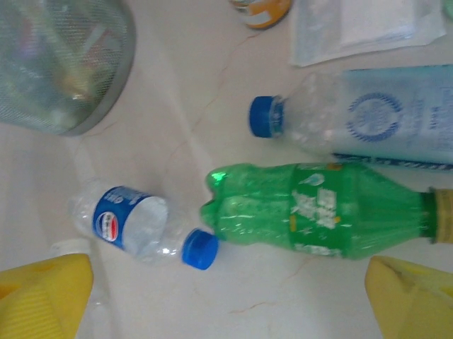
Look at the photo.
Sweeping the blue-capped bottle at 136,223 away from the green bottle at 318,210 means moving it which way in the image, right or left?
Left
When the blue-capped bottle at 136,223 and the green bottle at 318,210 are slid together sideways, which edge of the green bottle at 318,210 makes contact, left or right?
Left
A laser rangefinder at the camera fires one pulse that strikes both the blue-capped bottle at 136,223 and the green bottle at 318,210. Does the reflection off the blue-capped bottle at 136,223 come back earlier?
No
Suppose a depth sensor's output is colored so far things are bright and near things are dark. Which of the green bottle at 318,210 or the blue-capped bottle at 136,223 shows up brighter?
The blue-capped bottle
